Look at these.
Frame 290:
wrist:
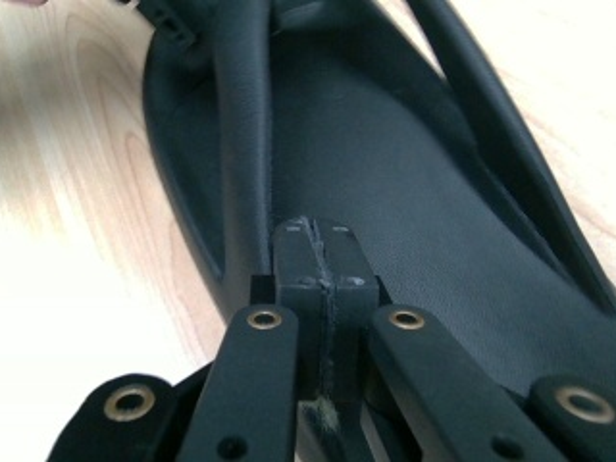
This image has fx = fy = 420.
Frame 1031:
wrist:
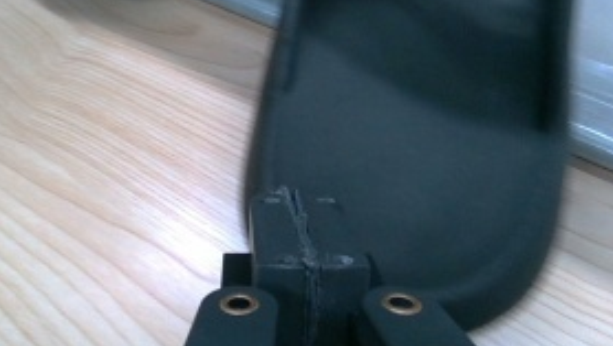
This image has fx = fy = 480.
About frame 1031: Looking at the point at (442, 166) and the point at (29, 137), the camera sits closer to the point at (442, 166).
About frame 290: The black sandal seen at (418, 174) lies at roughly 16.0 centimetres from the camera.
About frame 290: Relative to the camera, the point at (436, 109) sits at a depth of 16.9 centimetres.
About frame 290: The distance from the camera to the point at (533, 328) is 11.4 centimetres.
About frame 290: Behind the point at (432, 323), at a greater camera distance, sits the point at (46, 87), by 15.7 centimetres.
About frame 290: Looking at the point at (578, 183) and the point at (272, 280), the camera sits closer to the point at (272, 280).
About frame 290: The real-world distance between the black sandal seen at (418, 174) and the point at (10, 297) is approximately 18.3 centimetres.
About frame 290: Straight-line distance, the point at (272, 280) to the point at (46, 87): 21.9 centimetres.
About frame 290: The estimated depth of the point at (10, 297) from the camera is 17.7 centimetres.
